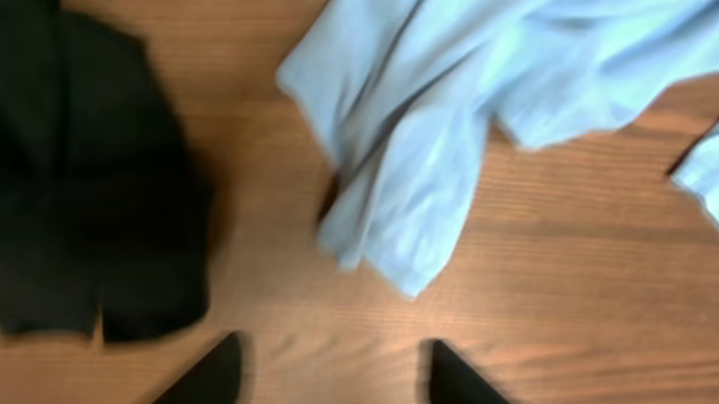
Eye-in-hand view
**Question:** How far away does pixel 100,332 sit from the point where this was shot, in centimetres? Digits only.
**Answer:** 30.1

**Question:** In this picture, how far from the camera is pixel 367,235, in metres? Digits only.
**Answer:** 0.280

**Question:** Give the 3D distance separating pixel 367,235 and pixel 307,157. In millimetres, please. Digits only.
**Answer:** 64

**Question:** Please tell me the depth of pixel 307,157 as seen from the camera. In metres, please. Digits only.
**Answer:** 0.265

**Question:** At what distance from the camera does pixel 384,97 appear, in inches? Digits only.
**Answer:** 10.0

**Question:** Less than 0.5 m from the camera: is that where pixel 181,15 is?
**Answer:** Yes

